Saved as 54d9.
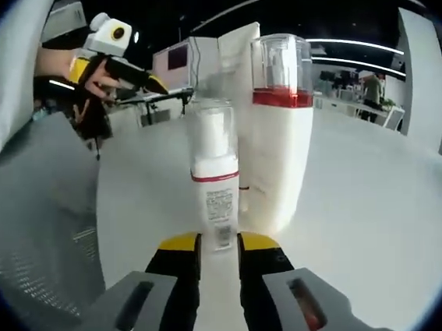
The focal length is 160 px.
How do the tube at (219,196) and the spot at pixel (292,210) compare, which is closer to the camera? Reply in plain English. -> The tube at (219,196) is in front.
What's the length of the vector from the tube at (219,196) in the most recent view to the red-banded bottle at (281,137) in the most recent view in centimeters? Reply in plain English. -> Close to 5.2cm.
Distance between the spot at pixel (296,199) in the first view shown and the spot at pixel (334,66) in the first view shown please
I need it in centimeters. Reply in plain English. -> Best guess: 535.7cm.
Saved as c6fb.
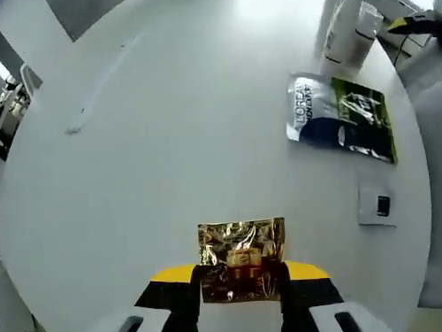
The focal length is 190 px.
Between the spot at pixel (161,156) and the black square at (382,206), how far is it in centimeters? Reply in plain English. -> 26.2cm
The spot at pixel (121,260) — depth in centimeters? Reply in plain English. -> The spot at pixel (121,260) sits about 17.2cm away.
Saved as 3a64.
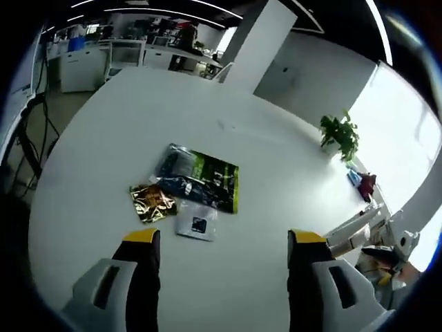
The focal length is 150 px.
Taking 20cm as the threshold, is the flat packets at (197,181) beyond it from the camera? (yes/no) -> Yes.
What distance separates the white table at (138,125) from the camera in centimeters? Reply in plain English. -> It's 29.5cm away.
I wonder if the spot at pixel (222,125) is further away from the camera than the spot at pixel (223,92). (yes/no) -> No.
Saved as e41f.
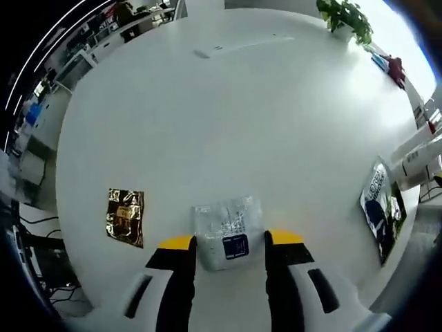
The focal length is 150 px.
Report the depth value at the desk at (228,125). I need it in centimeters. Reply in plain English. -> I'd estimate 16.5cm.
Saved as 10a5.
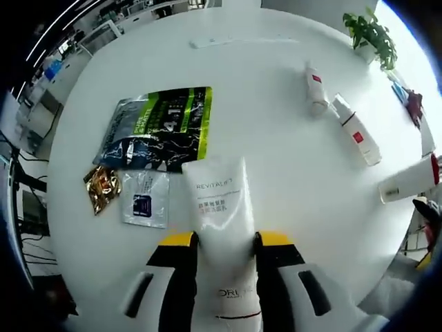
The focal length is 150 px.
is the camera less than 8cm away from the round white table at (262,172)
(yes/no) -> No.
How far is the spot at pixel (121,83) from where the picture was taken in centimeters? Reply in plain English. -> It's 20.7cm away.
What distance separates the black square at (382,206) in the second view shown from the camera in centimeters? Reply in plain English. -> The black square at (382,206) in the second view shown sits about 14.7cm away.
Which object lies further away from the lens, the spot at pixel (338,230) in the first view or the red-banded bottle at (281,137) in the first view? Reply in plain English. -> I think the spot at pixel (338,230) in the first view.
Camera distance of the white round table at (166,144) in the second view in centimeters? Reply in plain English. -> It's roughly 21.3cm from the lens.
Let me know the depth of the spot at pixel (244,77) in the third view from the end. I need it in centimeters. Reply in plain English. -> Depth: 245.0cm.
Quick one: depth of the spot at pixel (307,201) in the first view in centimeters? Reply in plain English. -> Approximately 18.5cm.
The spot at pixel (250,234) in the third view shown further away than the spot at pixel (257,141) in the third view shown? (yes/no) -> No.
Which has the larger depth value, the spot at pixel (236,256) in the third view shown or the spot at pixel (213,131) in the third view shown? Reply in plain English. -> It would be the spot at pixel (213,131) in the third view shown.
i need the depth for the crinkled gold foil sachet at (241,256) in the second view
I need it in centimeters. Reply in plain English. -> The camera is 11.1cm from the crinkled gold foil sachet at (241,256) in the second view.
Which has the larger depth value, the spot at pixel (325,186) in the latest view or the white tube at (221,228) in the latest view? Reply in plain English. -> That's the spot at pixel (325,186) in the latest view.
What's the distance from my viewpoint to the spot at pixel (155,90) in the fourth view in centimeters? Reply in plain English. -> Somewhere near 20.2cm.
